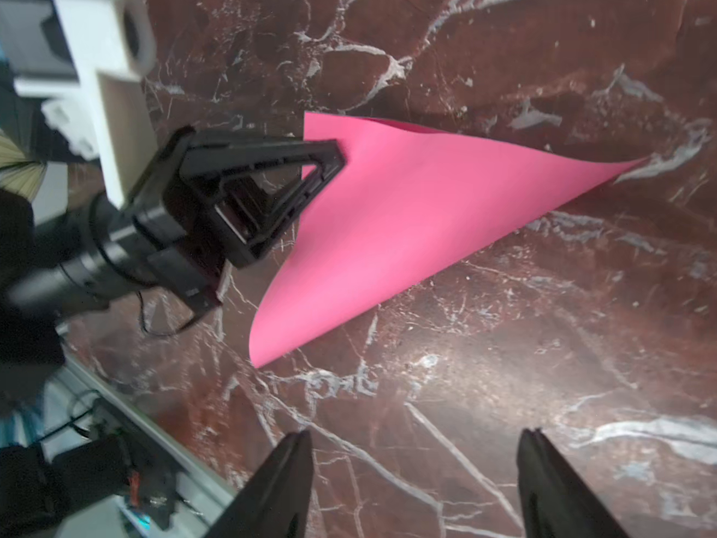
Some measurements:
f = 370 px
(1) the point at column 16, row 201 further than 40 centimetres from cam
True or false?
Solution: False.
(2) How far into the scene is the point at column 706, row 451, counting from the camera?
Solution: 14.3 centimetres.
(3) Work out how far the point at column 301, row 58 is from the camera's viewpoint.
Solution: 27.4 centimetres.
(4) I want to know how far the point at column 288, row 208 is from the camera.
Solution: 22.5 centimetres.
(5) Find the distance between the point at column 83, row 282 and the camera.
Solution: 22.9 centimetres.
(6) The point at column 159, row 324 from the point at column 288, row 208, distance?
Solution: 29.0 centimetres.
